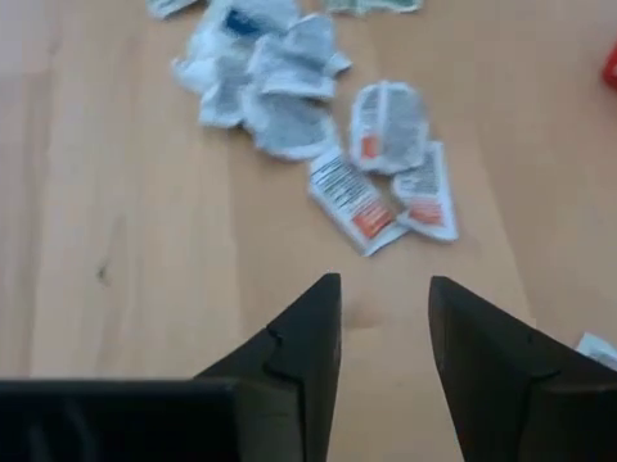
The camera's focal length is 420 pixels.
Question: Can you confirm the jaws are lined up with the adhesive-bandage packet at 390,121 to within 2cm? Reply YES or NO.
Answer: NO

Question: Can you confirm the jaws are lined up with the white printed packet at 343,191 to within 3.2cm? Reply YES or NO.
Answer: YES

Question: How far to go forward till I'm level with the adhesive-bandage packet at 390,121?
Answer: around 13.7cm

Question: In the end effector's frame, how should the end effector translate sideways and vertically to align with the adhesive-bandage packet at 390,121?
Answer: right by 1.0cm, then up by 3.3cm

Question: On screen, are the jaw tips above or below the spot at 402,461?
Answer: above

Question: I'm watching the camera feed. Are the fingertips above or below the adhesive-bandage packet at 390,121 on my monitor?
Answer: below

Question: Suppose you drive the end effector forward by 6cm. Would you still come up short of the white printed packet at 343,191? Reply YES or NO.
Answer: YES

